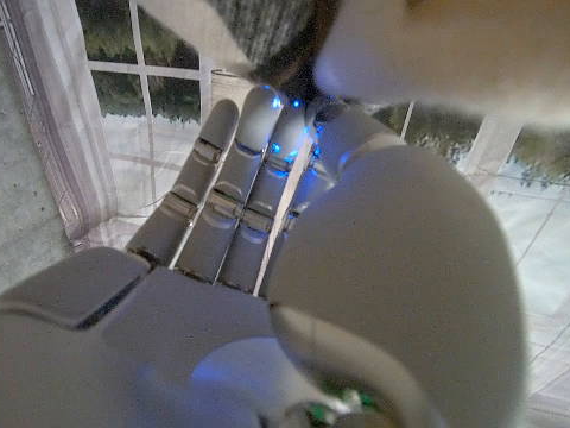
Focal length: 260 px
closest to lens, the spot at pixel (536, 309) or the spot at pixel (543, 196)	the spot at pixel (543, 196)
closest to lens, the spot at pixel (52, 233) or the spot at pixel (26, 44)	the spot at pixel (26, 44)
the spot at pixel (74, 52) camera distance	34.5cm
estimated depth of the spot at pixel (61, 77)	35.8cm
